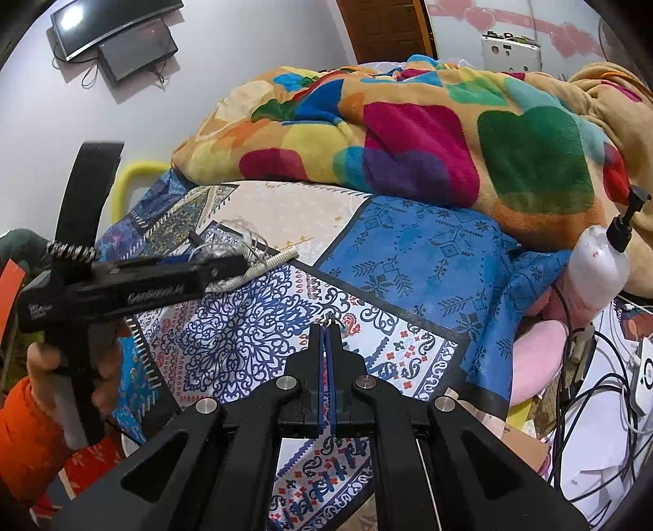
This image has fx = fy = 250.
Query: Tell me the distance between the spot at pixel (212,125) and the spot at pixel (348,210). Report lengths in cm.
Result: 56.2 centimetres
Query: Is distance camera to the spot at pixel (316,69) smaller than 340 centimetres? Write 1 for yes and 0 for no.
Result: 1
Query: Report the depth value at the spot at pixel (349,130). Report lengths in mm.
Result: 321 millimetres
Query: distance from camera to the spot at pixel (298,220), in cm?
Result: 26.7 centimetres
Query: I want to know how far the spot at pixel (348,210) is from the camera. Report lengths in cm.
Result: 25.1 centimetres
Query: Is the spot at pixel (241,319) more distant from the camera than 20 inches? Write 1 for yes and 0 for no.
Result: 0
